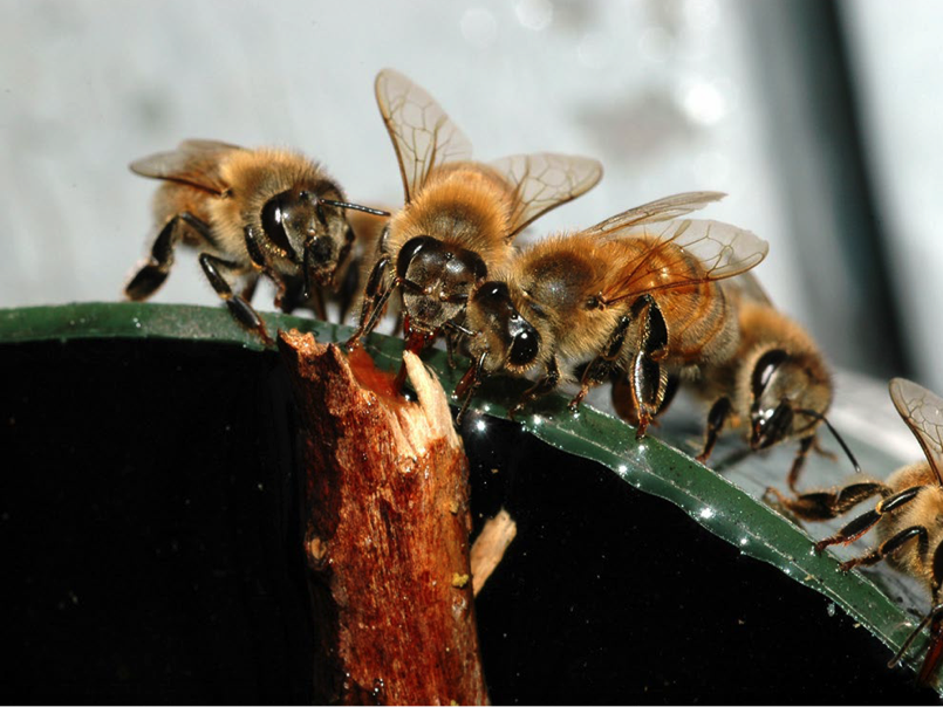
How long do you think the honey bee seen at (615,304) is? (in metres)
approximately 0.014 metres
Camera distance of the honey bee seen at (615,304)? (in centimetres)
approximately 8.5 centimetres
